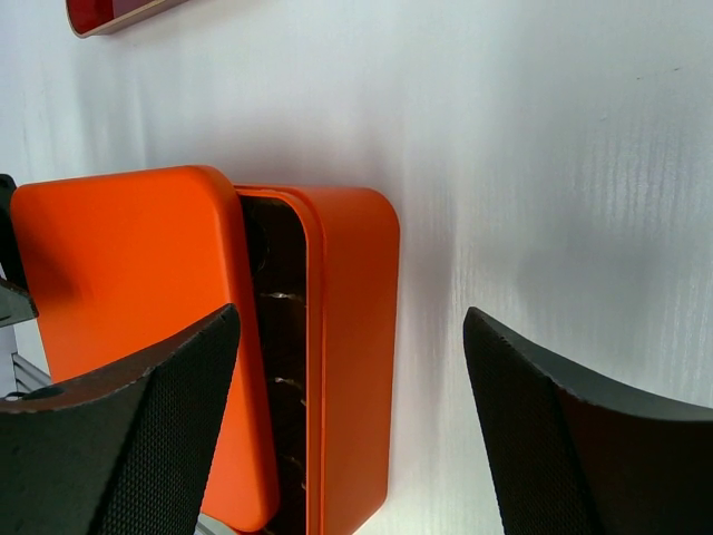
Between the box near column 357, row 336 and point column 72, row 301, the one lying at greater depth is point column 72, row 301.
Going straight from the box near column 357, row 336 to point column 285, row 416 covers 5.2 cm.
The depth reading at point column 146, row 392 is 8.4 cm.
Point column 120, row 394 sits 7.7 cm from the camera.
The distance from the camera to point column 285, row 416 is 19.9 cm.
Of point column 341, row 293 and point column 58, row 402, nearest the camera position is point column 58, row 402.
